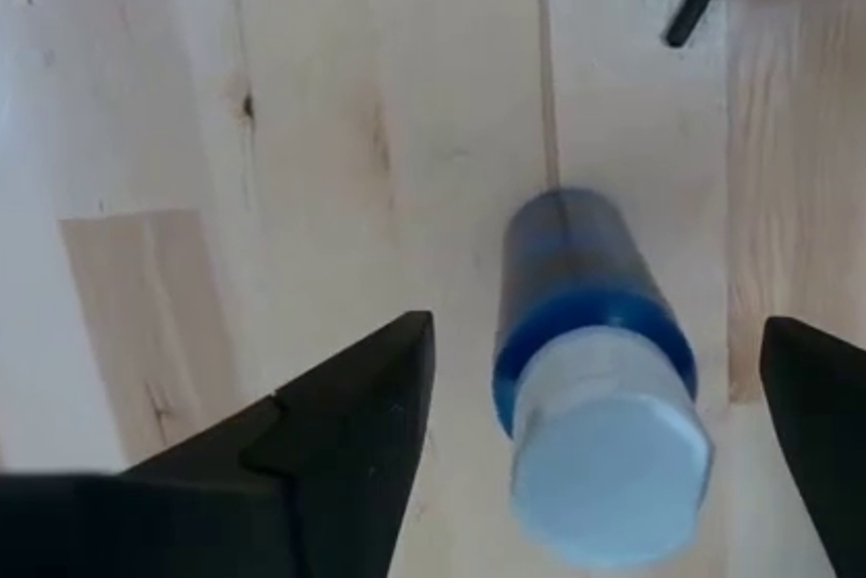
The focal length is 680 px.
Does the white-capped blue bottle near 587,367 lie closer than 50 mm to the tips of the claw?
yes
